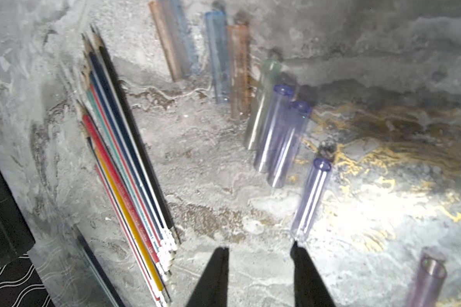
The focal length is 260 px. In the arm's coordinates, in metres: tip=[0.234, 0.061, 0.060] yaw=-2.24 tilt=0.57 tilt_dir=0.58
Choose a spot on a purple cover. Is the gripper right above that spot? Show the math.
Purple cover: pixel (310, 199)
Where the gripper would land: (318, 191)
Error right in the image ≈ -0.004 m
Error up in the image ≈ -0.006 m
Image right, in the arm's axes = (cos(yaw), sin(yaw)) = (cos(-2.24), sin(-2.24)) = (-0.620, -0.784)
Image up, in the arm's axes = (-sin(yaw), cos(yaw)) = (0.784, -0.620)
Move = error right × image right + error up × image up = -0.004 × (-0.620, -0.784) + (-0.006) × (0.784, -0.620) = (-0.002, 0.007) m
Target = tip + move = (0.234, 0.061) + (-0.002, 0.007) = (0.232, 0.068) m
Distance to move = √((-0.002)² + 0.007²) = 0.007 m
Lined up (within 0.02 m)? 0.007 < 0.02, so yes
